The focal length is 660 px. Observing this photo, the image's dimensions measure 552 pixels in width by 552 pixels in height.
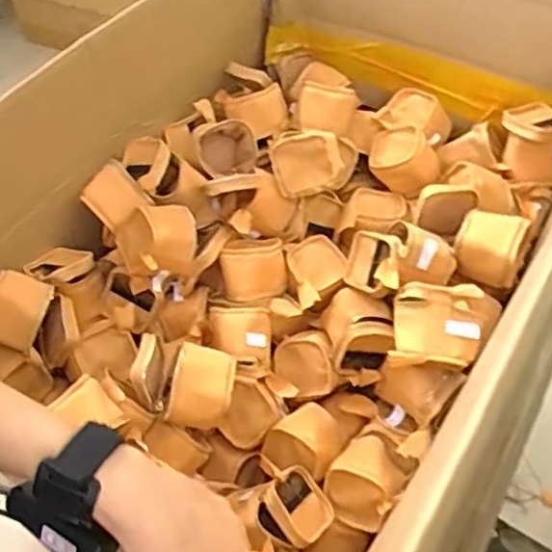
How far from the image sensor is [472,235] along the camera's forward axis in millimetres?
777

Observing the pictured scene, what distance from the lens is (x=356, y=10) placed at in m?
0.971

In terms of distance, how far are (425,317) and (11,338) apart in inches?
17.63

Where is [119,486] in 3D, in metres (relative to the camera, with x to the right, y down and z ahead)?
(-0.085, 0.114, 0.353)

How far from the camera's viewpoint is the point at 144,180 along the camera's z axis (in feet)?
2.693

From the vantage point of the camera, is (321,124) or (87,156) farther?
(321,124)

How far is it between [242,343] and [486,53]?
0.524 meters

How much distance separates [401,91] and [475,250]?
314mm

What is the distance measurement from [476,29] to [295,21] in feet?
0.876

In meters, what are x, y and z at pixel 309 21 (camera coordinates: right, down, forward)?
(0.050, -0.385, 1.015)

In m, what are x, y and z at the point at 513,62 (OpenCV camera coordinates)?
(0.317, -0.286, 0.919)

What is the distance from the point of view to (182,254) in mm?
775

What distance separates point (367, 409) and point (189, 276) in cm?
26.8

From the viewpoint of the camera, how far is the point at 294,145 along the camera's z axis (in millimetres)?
835

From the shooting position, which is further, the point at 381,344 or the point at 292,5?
the point at 292,5

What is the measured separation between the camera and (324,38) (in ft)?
3.342

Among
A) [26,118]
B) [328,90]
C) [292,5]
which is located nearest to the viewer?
[26,118]

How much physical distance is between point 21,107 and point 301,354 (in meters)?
0.424

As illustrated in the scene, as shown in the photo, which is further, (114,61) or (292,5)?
(292,5)

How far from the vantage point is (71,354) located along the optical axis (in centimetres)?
75.8

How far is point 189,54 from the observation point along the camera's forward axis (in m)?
0.902

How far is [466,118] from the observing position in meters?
0.971

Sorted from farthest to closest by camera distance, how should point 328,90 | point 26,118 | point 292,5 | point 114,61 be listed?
point 292,5 → point 328,90 → point 114,61 → point 26,118
